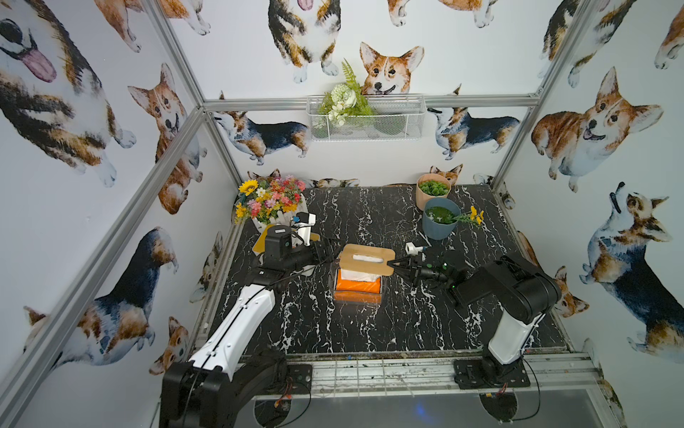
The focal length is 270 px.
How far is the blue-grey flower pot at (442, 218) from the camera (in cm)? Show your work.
Opposite edges: (442, 198), (442, 239)
Actual size ≈ 15.8 cm
Size in the image = 239 − 198 = 41 px
Distance = focal length × actual size / size in the image = 270 × 15.8 / 41 = 104.0 cm
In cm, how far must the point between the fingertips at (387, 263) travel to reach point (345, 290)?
16.3
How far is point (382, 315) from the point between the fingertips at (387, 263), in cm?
18.2
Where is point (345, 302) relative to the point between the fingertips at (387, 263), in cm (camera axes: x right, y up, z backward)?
-13.6, -14.5, -6.3
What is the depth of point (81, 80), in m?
0.533
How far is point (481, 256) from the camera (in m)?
1.005
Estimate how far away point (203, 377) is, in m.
0.418
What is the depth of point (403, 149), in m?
1.128
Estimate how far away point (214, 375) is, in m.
0.399
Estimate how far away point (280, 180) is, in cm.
100.8
